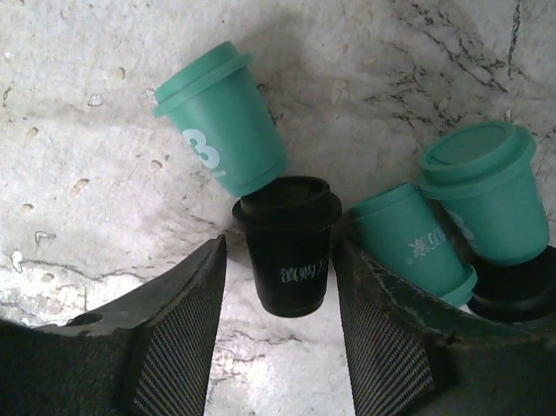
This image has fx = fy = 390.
Question: Compute the depth of the spot at pixel (395, 414) in camera coordinates. A rough figure will do.
Answer: Close to 7 cm.

Question: Compute the depth of the spot at pixel (270, 373) in camera coordinates. A rough figure will do.
Answer: Close to 17 cm.

Question: Compute the depth of the spot at pixel (36, 168) in camera coordinates. A rough figure will do.
Answer: Close to 15 cm.

Question: Compute the depth of the spot at pixel (223, 94) in camera coordinates. A rough figure will do.
Answer: Close to 11 cm.

Question: Compute the depth of the spot at pixel (274, 258) in camera coordinates. A rough figure will do.
Answer: Close to 13 cm.

